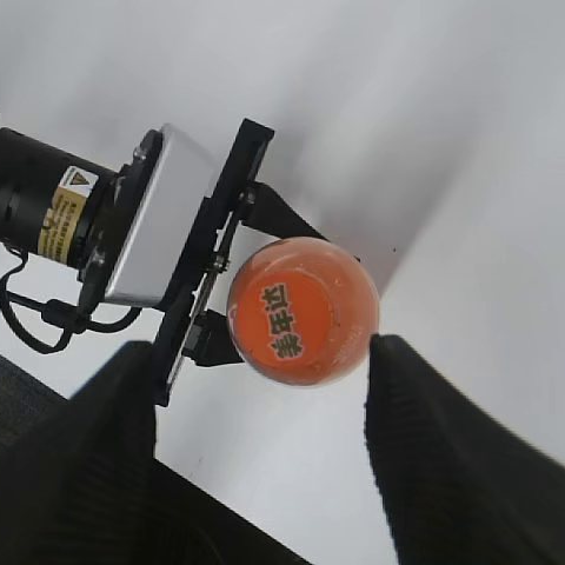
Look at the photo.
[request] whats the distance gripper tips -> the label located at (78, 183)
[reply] 20.7 cm.
